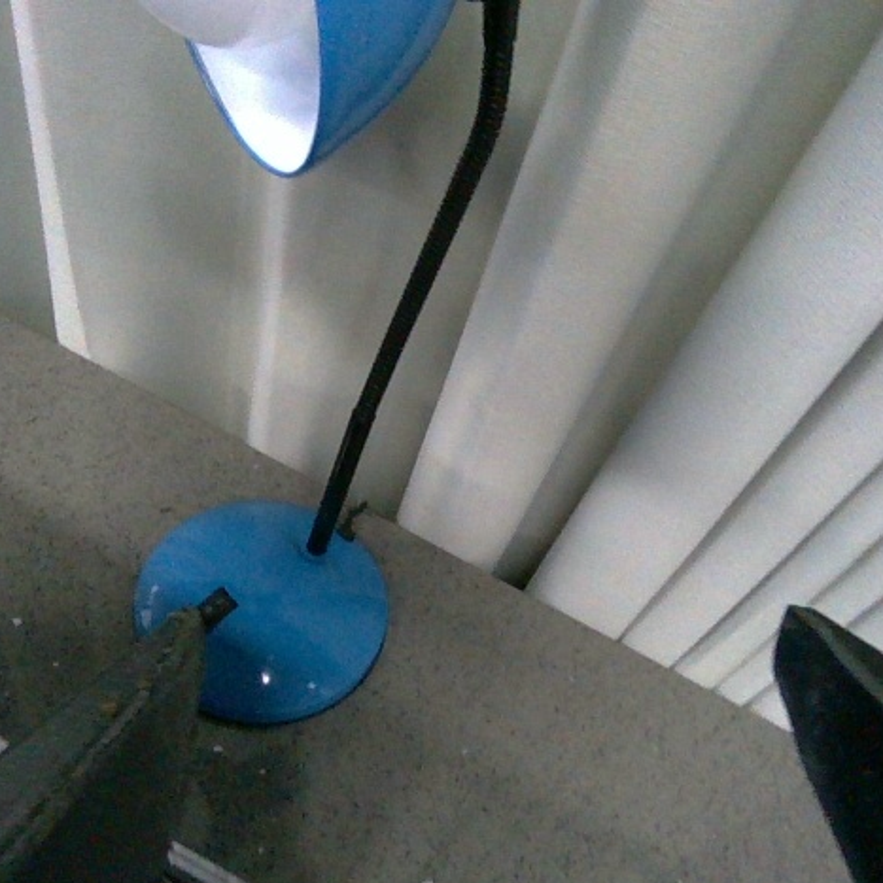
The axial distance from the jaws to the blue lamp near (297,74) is 14.3 cm.
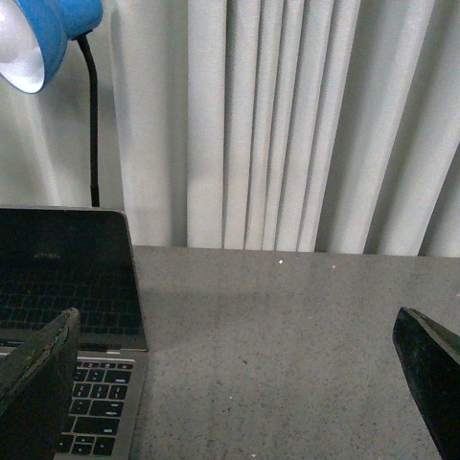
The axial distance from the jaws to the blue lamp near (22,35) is 31.9 cm.
